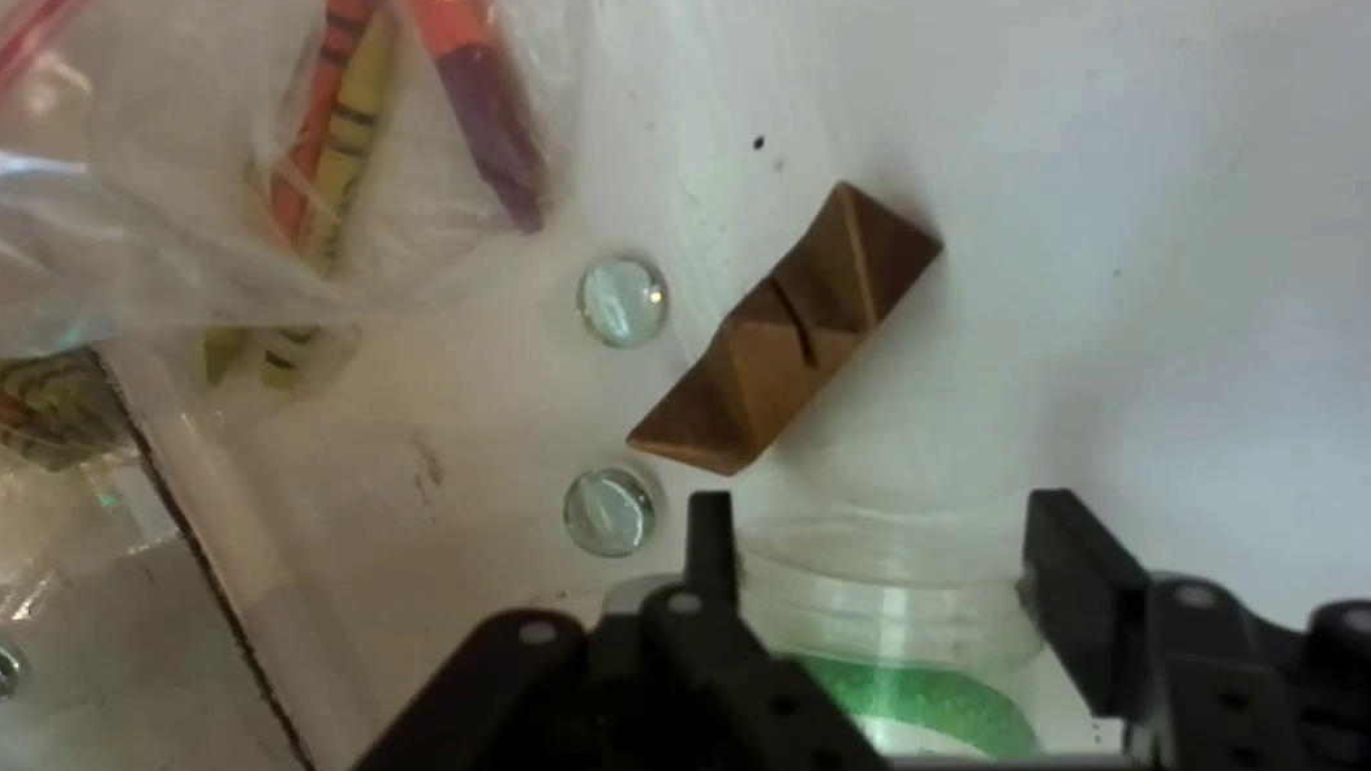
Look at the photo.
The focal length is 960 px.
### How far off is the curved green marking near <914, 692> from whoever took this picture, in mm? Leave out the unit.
192

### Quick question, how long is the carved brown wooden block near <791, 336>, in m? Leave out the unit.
0.059

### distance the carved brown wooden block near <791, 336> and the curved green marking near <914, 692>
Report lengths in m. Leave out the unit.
0.079

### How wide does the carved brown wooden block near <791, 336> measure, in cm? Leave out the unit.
2.1

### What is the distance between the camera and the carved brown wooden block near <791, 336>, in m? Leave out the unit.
0.166

